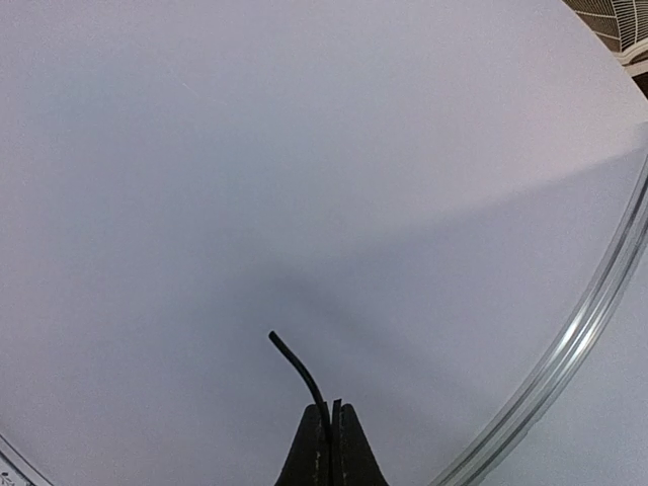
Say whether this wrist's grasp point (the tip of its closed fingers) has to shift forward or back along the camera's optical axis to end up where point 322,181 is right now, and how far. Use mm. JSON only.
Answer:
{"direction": "forward", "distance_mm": 194}

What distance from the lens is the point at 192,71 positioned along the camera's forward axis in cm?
27.9

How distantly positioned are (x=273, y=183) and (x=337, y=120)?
0.076 m

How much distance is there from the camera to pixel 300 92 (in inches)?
11.02

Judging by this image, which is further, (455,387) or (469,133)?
(455,387)

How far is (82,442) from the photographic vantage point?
0.318 m

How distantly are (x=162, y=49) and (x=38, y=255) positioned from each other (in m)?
0.262

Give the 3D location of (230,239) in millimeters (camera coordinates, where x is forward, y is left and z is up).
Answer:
(293, 83, 1)

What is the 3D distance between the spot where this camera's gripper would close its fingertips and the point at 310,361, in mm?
218

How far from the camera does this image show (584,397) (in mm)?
250

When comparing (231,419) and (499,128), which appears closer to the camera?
(499,128)

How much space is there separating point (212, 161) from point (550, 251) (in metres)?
0.331

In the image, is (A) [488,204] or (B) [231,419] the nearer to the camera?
(A) [488,204]

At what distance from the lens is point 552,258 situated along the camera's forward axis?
29.3 cm

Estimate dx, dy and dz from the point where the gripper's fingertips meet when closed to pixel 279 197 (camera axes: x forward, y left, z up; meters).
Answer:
(0.196, 0.040, 0.089)

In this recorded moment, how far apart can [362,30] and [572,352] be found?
37.9cm

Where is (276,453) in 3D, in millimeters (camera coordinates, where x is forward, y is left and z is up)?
(313, 51, -223)

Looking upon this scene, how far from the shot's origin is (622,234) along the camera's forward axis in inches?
11.15

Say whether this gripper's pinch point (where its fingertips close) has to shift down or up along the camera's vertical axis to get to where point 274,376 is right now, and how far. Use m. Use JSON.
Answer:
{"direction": "down", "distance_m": 0.074}

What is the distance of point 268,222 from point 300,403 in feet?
0.573

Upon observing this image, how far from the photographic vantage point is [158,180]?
11.36 inches

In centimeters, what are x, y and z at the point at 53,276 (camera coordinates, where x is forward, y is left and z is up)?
(29.8, 30.1, -4.0)

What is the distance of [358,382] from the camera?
0.305m

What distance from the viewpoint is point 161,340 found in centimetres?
30.2

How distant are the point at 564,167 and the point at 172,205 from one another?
378 mm
